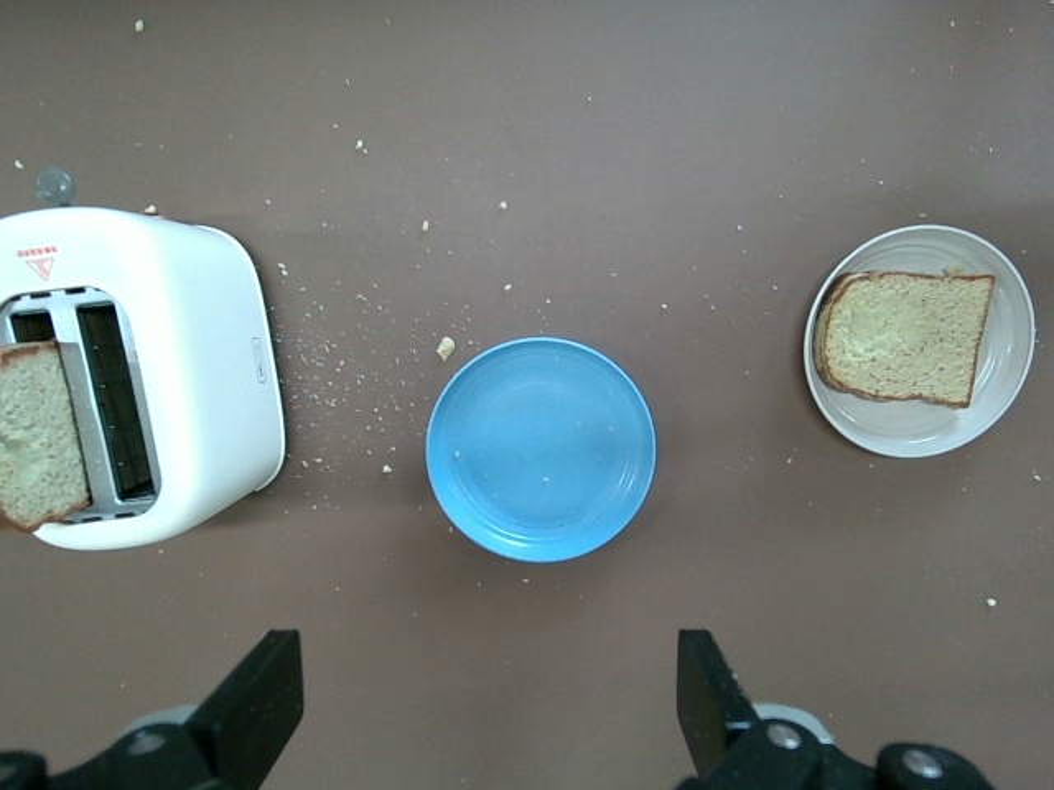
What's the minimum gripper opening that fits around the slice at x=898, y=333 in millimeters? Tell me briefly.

Around 142mm, I'd say.

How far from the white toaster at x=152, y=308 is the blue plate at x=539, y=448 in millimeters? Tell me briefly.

Best guess: 315mm.

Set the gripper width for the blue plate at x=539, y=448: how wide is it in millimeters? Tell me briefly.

Best guess: 197mm.

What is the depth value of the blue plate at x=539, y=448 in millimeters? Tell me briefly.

That's 569mm.

